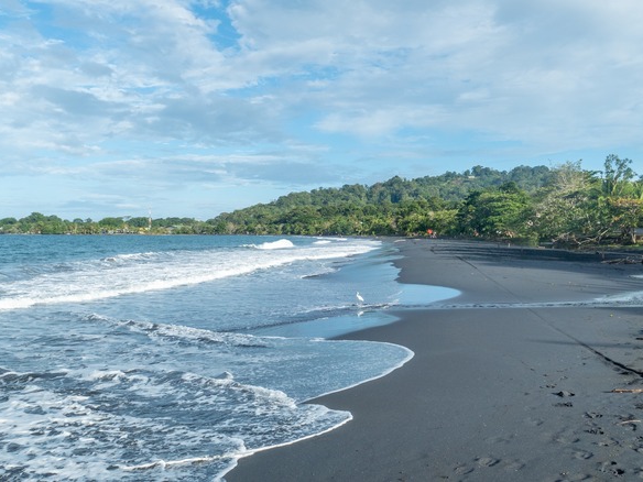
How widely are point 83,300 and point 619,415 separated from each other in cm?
1358

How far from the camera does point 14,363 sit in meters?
7.69

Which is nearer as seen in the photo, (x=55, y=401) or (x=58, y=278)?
(x=55, y=401)

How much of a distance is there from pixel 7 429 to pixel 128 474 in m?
1.84

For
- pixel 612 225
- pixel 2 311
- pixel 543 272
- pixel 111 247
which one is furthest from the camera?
pixel 111 247

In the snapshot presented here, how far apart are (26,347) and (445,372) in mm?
6745

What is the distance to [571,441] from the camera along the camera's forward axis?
13.8 ft

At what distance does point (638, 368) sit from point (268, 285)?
13215mm

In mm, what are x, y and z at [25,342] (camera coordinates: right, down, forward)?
(-5043, 1740, 9207)

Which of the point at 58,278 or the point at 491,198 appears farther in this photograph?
the point at 491,198

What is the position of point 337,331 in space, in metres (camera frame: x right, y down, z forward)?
(0.30, 1.71, 10.00)

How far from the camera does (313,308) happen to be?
12884 millimetres

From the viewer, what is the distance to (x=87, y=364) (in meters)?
7.66

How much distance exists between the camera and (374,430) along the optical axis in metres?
4.79

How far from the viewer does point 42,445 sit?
15.6ft

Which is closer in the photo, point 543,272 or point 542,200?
point 543,272

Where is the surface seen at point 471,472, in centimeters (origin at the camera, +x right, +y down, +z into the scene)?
(108, 166, 378)

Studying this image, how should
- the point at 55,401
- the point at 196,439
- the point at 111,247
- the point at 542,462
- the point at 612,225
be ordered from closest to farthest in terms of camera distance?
the point at 542,462, the point at 196,439, the point at 55,401, the point at 612,225, the point at 111,247

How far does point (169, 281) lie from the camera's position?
64.5ft

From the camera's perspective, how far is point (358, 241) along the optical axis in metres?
78.9

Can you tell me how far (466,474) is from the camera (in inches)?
148

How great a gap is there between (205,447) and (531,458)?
2652 mm

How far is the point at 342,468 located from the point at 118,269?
81.2 feet
